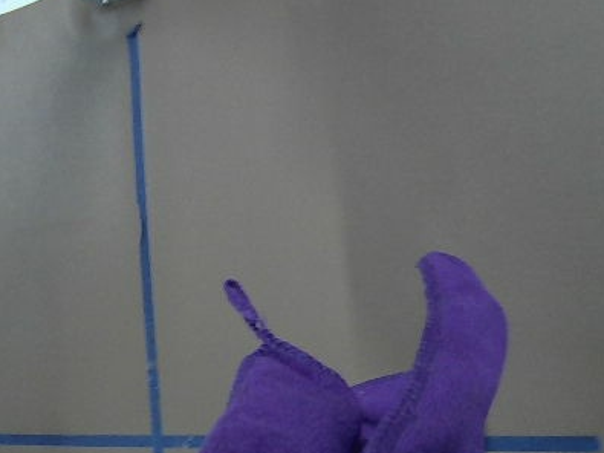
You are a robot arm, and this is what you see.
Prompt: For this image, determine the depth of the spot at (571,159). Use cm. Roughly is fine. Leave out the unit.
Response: 45

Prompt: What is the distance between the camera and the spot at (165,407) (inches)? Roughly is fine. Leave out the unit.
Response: 22

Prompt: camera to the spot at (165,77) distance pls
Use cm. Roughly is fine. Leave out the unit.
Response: 59

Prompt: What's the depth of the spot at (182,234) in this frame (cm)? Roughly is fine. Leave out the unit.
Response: 56

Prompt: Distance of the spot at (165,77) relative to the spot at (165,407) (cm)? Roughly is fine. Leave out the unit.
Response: 27

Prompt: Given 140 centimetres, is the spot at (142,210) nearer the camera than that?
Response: yep

